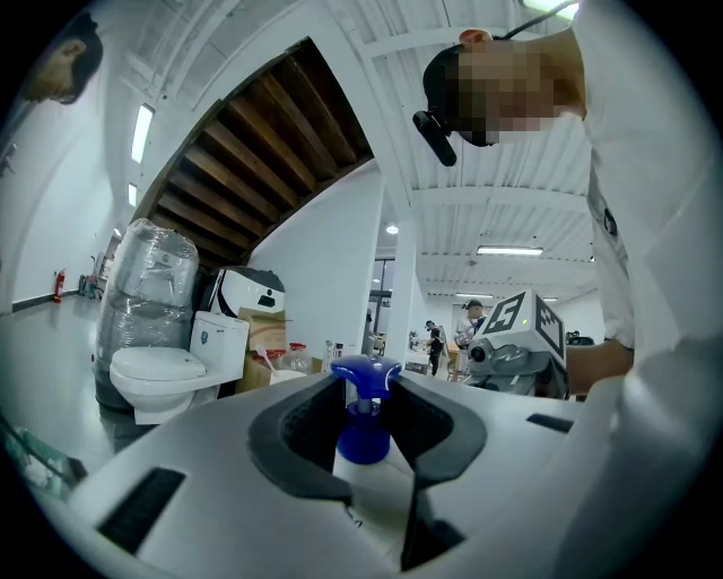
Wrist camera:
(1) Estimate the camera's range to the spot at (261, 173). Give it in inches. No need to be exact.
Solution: 50 in from the camera.
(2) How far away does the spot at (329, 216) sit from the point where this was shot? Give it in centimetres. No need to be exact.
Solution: About 168 cm from the camera.
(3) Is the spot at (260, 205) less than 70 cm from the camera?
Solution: no
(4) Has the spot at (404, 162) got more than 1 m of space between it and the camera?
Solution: yes
